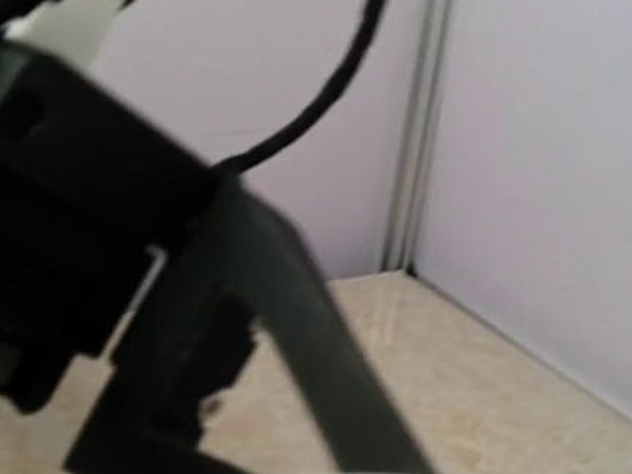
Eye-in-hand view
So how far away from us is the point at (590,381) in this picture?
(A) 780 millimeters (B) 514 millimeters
(A) 780 millimeters
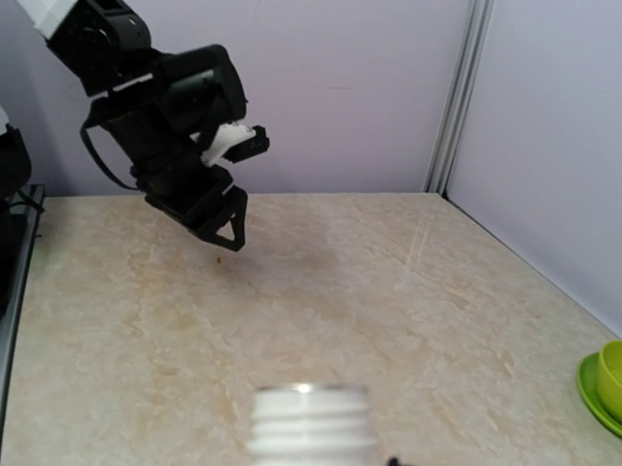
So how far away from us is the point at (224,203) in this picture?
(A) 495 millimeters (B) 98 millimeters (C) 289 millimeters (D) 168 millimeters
(A) 495 millimeters
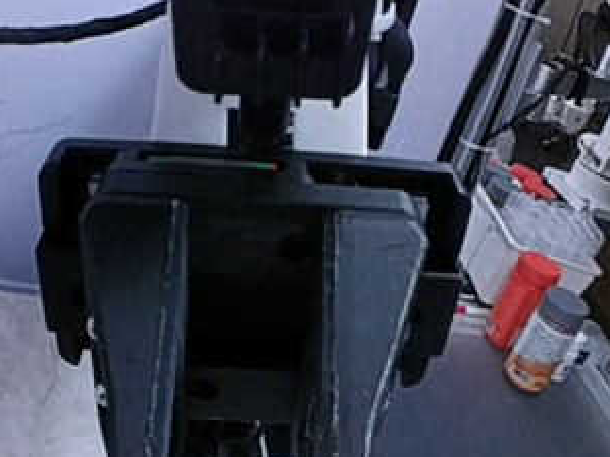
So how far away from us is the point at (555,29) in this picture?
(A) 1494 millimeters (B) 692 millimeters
(B) 692 millimeters
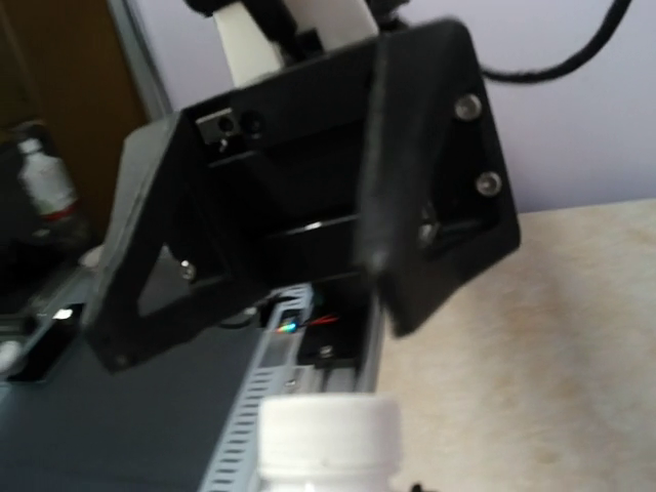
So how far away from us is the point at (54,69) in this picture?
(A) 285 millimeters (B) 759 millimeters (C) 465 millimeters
(B) 759 millimeters
